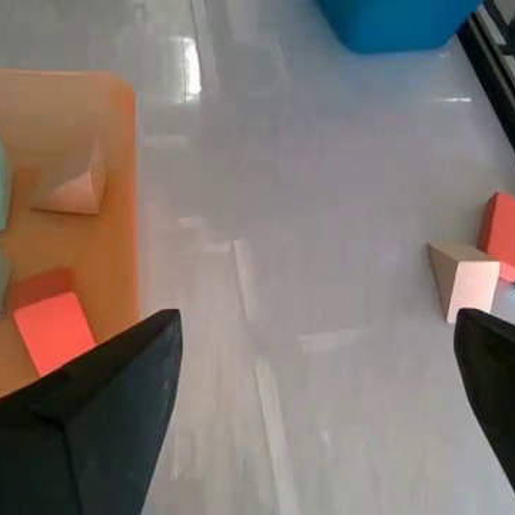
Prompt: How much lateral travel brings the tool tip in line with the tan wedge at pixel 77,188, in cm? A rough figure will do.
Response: 12 centimetres left.

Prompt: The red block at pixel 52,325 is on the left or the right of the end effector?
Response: Left.

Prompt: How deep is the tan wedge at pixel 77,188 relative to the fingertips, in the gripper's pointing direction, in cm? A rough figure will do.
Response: 16 centimetres.

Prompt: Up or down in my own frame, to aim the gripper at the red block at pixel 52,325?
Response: Down.

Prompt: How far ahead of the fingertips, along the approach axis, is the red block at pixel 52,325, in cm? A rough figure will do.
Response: 10 centimetres.

